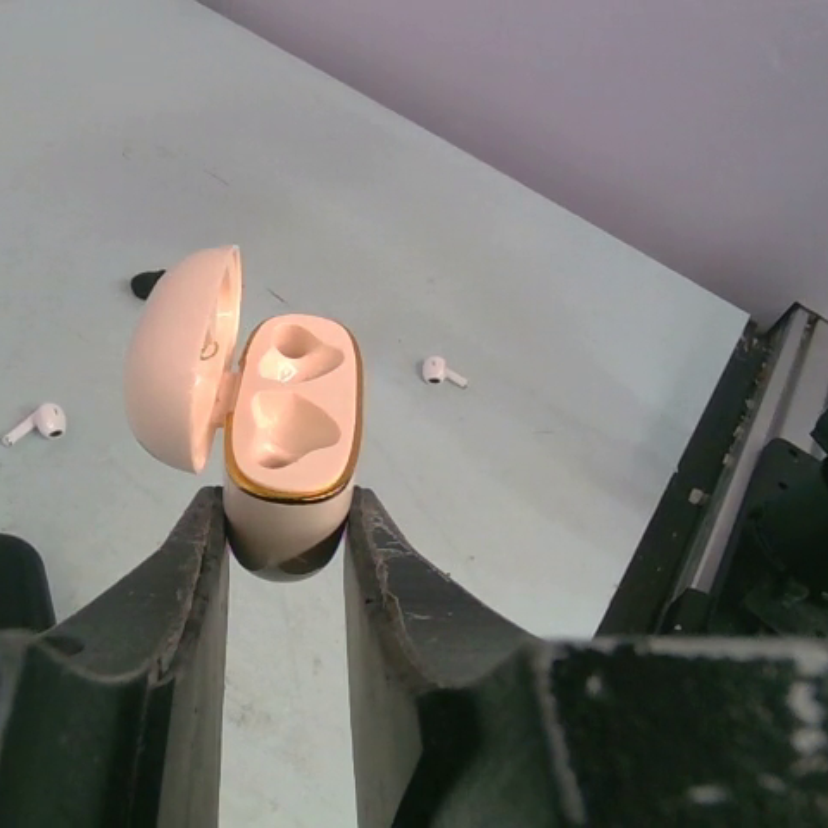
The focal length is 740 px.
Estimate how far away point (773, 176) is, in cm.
60.5
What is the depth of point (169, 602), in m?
0.09
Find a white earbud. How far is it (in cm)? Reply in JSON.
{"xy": [45, 421], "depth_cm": 37.1}
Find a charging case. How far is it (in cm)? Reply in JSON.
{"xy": [283, 401], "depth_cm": 12.8}
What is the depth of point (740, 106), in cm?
59.2
